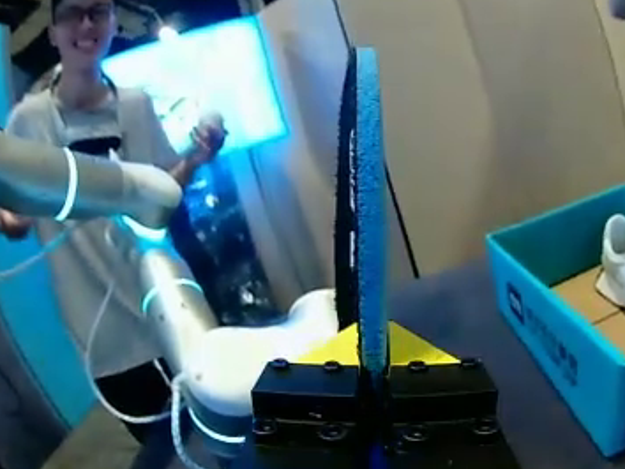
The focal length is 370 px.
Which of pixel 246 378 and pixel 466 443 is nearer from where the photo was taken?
pixel 466 443

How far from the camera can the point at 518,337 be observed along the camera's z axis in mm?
489

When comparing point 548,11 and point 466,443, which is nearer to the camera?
point 466,443

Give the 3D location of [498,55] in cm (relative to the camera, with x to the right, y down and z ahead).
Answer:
(93.3, -91.0, 156.2)

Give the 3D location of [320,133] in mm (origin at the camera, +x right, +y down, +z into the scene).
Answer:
(33, -492, 1767)

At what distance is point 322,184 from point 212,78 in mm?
761

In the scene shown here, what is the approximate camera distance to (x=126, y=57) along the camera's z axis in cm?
150.3

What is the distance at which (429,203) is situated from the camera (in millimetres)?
1710

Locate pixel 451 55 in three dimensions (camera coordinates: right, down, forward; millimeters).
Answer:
(664, -879, 1580)

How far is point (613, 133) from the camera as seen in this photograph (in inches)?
60.26

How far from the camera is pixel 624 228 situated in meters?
0.41

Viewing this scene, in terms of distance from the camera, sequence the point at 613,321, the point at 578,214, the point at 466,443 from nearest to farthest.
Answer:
the point at 466,443, the point at 613,321, the point at 578,214

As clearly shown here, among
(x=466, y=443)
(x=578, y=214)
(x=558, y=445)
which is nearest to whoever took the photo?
(x=466, y=443)

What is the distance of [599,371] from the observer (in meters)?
0.24

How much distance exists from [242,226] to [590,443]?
2.12 metres

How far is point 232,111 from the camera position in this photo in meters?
1.71

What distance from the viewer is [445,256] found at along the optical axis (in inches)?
70.10

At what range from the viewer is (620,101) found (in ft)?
4.85

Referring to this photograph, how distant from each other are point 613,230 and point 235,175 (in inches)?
71.34

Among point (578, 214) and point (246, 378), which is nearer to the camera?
point (246, 378)

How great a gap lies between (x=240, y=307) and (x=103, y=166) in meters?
1.80

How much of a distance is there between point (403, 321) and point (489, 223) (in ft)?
4.39

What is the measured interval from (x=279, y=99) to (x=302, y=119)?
0.15 metres
